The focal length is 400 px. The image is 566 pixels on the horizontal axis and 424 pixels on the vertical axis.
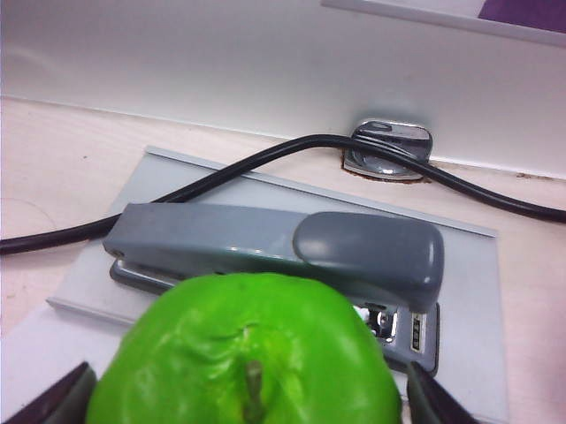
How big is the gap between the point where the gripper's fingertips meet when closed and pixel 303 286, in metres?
0.023

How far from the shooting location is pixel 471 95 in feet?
0.640

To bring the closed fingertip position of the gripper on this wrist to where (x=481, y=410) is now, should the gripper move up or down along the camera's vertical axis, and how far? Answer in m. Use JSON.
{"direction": "down", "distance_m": 0.039}

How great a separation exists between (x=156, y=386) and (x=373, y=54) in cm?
16.2

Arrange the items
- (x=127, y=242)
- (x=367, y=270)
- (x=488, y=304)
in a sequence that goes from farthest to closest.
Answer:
(x=488, y=304) > (x=127, y=242) > (x=367, y=270)

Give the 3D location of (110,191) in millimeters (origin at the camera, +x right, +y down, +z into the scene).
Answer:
(-89, -10, 202)

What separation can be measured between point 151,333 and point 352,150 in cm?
15.5

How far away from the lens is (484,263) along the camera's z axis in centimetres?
19.2

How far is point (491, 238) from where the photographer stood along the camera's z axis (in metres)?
0.202

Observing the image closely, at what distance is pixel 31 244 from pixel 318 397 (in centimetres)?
15.1

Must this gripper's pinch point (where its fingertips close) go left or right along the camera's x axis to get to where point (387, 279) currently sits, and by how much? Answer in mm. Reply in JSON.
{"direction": "right", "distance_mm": 39}

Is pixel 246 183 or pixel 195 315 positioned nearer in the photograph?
pixel 195 315

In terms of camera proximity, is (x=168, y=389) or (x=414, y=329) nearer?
(x=168, y=389)

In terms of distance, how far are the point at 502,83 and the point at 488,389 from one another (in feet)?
0.439

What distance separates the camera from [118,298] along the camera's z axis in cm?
16.7

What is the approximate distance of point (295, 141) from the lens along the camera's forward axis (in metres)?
0.216

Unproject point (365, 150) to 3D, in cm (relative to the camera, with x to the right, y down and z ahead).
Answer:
(4.1, -3.2, 21.2)

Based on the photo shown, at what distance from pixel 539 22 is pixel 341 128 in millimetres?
99

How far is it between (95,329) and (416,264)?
12.5 centimetres

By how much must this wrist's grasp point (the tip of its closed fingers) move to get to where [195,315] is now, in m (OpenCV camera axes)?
(-0.011, -0.014, -0.007)

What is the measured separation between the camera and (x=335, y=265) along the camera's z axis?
0.126m

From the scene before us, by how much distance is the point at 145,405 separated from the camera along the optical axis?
0.256 feet

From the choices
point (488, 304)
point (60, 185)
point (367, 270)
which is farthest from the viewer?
point (60, 185)

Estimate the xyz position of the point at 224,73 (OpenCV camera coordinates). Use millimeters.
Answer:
(-32, -70, 205)

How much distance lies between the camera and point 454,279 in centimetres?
18.4

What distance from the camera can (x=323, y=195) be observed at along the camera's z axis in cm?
20.8

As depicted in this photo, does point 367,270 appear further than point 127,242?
No
